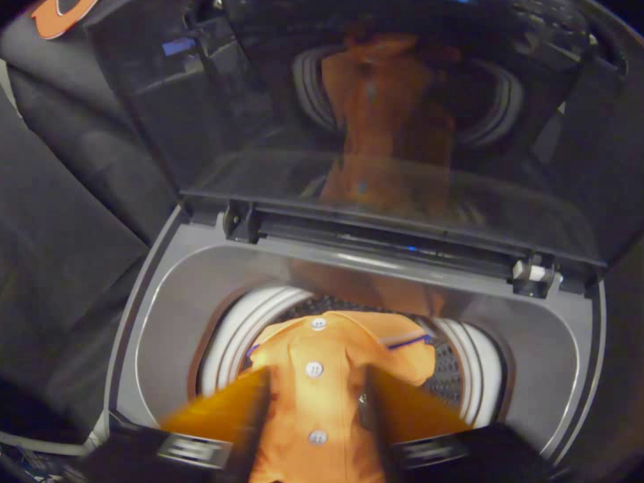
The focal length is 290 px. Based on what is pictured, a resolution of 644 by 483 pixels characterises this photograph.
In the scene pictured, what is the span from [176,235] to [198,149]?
0.336 ft

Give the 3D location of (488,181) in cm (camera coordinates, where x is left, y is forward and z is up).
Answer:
(-9.4, 14.4, 4.1)

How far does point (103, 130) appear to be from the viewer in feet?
1.76

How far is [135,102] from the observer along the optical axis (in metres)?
0.15

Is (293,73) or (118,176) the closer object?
(293,73)

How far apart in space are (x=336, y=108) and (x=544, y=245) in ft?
0.54

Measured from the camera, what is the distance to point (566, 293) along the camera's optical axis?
0.15 metres

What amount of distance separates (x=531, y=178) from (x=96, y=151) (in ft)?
2.92

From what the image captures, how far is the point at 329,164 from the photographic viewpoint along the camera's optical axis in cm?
17.2

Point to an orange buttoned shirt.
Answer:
(315, 402)

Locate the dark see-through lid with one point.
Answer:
[386,92]

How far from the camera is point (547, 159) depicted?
0.12 metres

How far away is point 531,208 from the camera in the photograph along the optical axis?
0.14 metres

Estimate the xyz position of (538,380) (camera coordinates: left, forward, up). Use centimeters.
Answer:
(-16.4, 14.8, -11.5)

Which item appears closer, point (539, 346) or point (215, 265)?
point (539, 346)

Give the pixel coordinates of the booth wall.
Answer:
[14, 225]

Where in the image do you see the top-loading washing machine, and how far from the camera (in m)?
(165,331), 0.217 m

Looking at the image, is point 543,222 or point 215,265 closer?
point 543,222

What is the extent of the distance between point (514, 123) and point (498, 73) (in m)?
0.03

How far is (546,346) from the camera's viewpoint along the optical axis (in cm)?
15.4

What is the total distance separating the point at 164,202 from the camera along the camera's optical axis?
2.845ft
